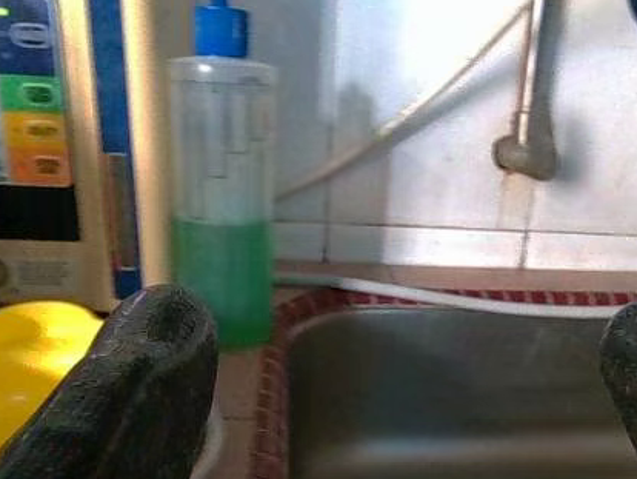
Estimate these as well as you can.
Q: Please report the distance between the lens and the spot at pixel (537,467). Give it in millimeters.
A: Approx. 510 mm
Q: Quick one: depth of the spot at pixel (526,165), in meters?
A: Approx. 0.49 m
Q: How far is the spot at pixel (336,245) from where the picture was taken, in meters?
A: Approx. 0.57 m
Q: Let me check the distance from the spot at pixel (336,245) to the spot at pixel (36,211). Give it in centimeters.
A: Approx. 27 cm
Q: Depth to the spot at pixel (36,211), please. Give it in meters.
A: Approx. 0.37 m
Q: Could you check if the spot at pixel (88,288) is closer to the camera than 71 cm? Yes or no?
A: Yes
